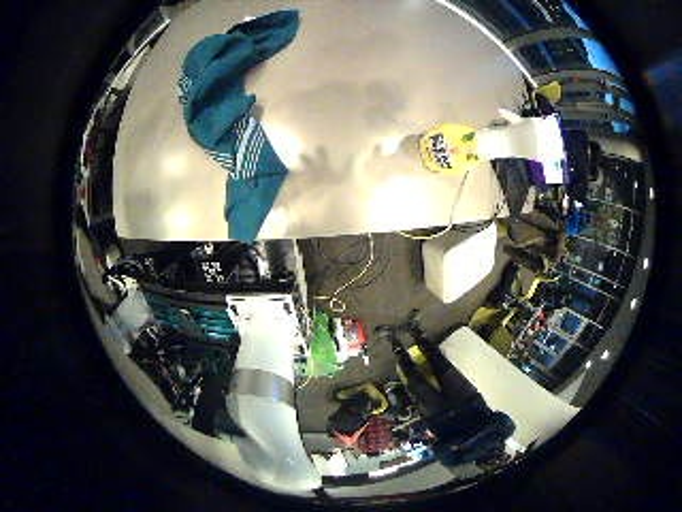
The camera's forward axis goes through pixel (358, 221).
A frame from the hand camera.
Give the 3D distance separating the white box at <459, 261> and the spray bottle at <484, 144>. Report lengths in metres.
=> Around 1.001 meters.
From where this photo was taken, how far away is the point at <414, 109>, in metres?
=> 0.325 meters.
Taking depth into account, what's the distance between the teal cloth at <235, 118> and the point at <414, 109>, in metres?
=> Best guess: 0.365 meters.
